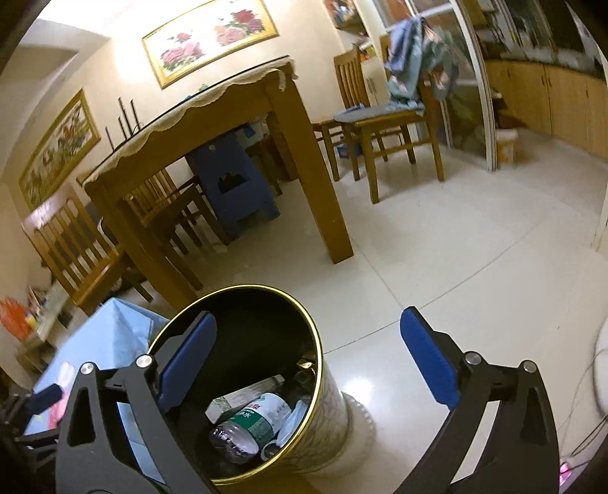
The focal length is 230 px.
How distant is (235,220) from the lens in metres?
1.37

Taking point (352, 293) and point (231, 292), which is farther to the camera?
point (352, 293)

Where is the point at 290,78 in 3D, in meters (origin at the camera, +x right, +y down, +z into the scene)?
(-0.049, -0.496, 0.571)

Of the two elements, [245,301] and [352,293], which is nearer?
[245,301]

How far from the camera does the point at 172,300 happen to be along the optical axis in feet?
2.83

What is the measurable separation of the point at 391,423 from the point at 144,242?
100.1cm

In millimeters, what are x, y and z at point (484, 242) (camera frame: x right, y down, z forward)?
(672, -6, 697)

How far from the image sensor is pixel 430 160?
1.34 m

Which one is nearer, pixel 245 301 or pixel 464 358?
pixel 464 358

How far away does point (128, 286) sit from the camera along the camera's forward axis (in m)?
1.44

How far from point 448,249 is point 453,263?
7.7 cm

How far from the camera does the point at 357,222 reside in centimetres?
110.6

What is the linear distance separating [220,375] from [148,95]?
2.38 metres

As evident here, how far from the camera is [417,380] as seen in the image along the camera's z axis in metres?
0.48

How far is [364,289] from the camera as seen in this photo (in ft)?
2.58

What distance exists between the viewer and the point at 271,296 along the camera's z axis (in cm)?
26.0

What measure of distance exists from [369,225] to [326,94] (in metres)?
1.57
